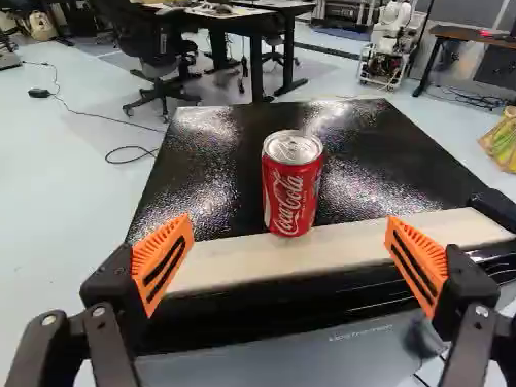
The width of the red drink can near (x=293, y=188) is 2 inches.
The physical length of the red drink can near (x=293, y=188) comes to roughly 4 inches.
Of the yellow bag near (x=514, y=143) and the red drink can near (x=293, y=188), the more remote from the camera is the yellow bag.
